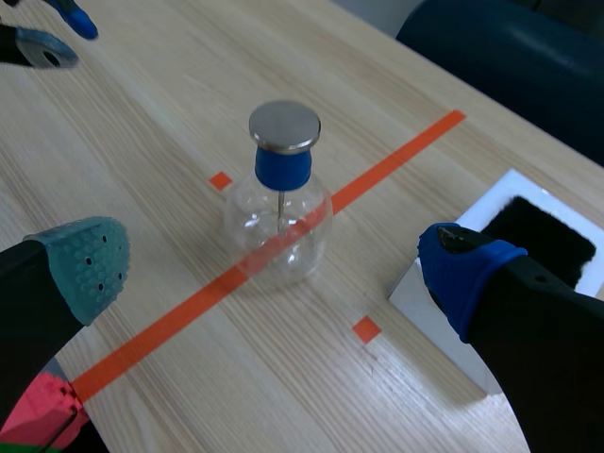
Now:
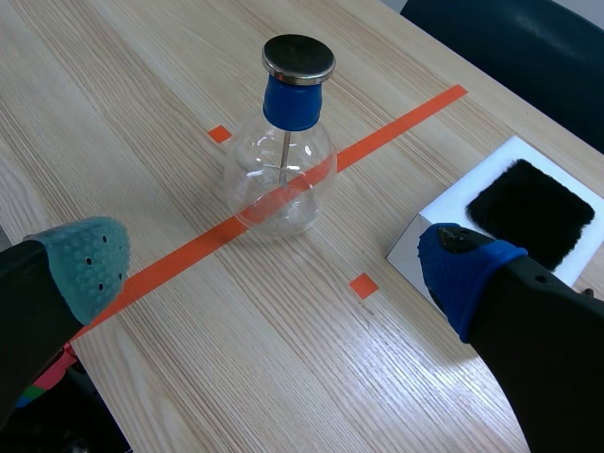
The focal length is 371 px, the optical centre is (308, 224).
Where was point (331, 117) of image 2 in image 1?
[329, 154]
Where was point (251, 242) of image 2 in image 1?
[254, 290]
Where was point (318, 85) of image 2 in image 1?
[307, 151]
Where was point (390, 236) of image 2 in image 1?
[391, 275]
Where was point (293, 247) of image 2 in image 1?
[296, 294]
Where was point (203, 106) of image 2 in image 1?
[203, 152]
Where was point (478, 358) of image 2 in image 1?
[484, 399]
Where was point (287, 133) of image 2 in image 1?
[281, 190]
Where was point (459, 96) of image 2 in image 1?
[457, 122]
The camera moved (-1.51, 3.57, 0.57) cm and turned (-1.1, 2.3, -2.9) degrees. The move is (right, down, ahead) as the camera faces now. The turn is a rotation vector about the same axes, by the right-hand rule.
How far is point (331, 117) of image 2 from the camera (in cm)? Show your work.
In image 1: (329, 154)
Lens distortion: small
With the camera's turn undone = (329, 154) rotated by (1.1, -2.3, 2.9) degrees = (318, 148)
Shift in y = 148 - 117 = 31 px
Pixels from centre = 148 - 224 = -76 px
Depth = (focal length * move down - pixels from centre * move ahead) / shift = (371 * 3.57 - (-76) * 0.57) / 31 = (1324.47 - (-43.32)) / 31 = 1367.79 / 31 = 44.1 cm
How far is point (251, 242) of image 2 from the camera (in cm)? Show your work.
In image 1: (254, 290)
Lens distortion: small
With the camera's turn undone = (254, 290) rotated by (1.1, -2.3, 2.9) degrees = (236, 280)
Shift in y = 280 - 242 = 38 px
Pixels from centre = 280 - 224 = 56 px
Depth = (focal length * move down - pixels from centre * move ahead) / shift = (371 * 3.57 - 56 * 0.57) / 38 = (1324.47 - 31.92) / 38 = 1292.55 / 38 = 34.0 cm
